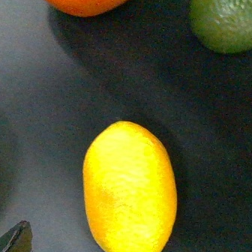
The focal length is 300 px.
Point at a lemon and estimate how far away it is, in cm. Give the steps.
Position in the image: (130, 194)
Edges: (84, 197), (176, 192)
Size in pixels = √((176 − 84)² + (197 − 192)²) = 92 px
Physical size ≈ 5.1 cm
Depth = focal length × physical size ÷ size in pixels = 300 × 5.1 ÷ 92 = 16.6 cm
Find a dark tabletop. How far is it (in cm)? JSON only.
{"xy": [36, 94], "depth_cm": 21.5}
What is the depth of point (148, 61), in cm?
21.7
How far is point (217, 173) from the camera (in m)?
0.20
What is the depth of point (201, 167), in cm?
20.2
